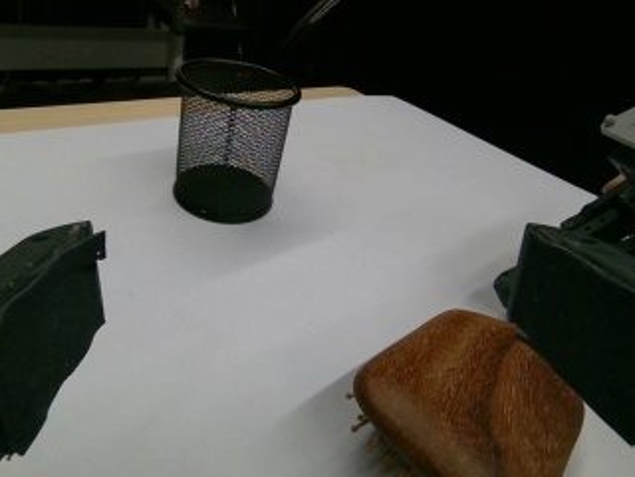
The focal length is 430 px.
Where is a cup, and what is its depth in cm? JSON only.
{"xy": [227, 163], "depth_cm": 30.5}
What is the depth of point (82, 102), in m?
1.851
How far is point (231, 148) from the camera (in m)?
0.298
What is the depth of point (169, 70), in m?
1.716
